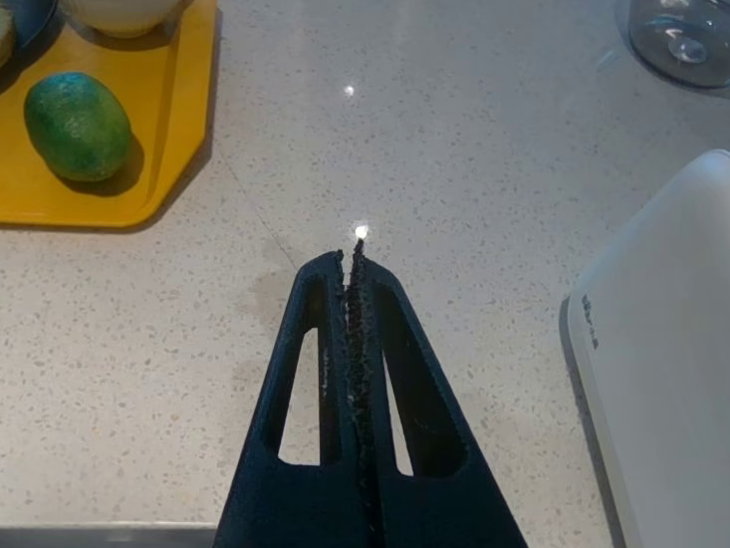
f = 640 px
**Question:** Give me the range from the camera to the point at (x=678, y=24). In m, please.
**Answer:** 0.561

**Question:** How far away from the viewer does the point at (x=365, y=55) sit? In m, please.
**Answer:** 0.523

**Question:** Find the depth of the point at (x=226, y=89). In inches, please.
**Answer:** 18.9

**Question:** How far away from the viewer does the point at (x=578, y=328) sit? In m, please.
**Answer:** 0.382

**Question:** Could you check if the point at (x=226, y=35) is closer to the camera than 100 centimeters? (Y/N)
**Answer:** Y

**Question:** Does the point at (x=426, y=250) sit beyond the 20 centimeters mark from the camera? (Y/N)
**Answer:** Y

